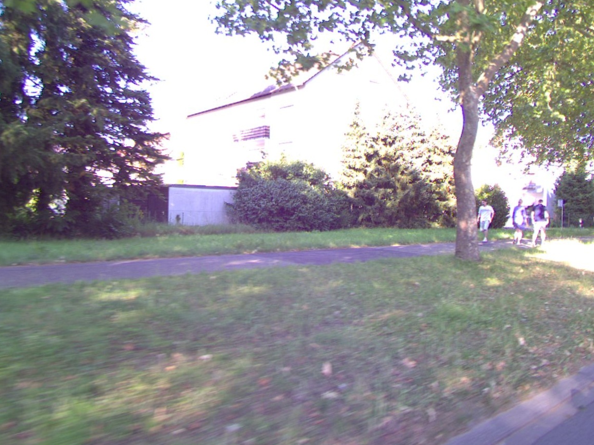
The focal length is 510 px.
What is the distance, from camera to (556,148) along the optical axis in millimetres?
34468

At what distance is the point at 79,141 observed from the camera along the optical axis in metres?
17.3

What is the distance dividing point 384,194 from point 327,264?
1054 inches

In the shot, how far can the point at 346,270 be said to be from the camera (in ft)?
30.0

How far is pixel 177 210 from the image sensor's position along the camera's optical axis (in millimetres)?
28517

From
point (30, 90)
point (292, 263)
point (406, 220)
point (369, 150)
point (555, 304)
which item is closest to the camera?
point (555, 304)

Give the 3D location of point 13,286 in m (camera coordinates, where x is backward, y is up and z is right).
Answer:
(-6.69, -0.84, -3.82)

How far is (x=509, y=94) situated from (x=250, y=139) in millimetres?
22909

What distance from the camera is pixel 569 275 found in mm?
10764

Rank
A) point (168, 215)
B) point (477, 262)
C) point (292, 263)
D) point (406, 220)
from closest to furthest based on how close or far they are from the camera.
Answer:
point (292, 263) < point (477, 262) < point (168, 215) < point (406, 220)

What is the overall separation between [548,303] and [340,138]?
28425 mm

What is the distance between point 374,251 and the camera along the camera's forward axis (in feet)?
47.6

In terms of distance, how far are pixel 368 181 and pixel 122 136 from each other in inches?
756

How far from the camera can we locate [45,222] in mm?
19657

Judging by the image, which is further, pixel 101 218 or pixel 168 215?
pixel 168 215

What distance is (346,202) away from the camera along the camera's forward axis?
3407 cm

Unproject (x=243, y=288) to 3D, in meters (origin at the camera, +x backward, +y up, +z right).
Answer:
(-7.21, -0.90, -0.77)

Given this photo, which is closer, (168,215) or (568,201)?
(168,215)

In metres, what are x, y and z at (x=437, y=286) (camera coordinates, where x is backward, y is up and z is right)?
(-8.35, -0.97, 2.23)

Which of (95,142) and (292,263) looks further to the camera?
(95,142)

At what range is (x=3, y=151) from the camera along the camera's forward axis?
1409cm

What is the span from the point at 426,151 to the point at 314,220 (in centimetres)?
1410

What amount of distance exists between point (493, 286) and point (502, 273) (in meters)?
1.51
